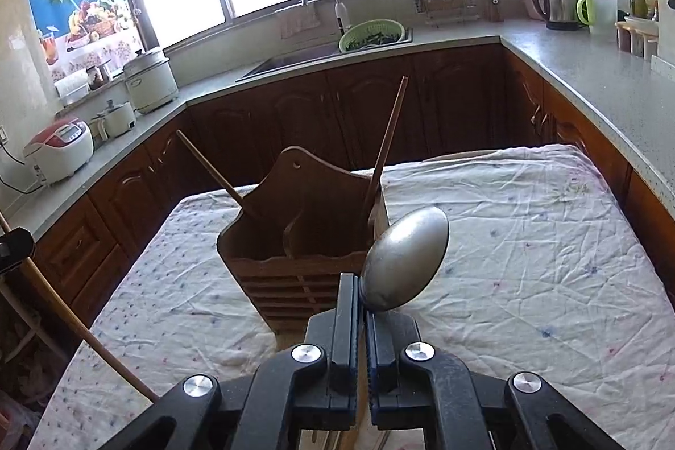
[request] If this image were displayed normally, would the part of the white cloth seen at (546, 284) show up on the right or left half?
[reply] right
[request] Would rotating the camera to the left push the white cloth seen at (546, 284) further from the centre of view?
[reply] yes
